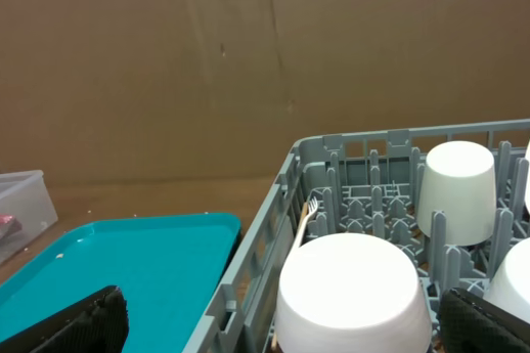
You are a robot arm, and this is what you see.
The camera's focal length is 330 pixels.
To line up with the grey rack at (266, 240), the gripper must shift left.
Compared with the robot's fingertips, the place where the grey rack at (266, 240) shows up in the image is higher.
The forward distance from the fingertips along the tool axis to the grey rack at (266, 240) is 20.1 cm.
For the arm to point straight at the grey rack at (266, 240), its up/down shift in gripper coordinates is 11.6 cm down.
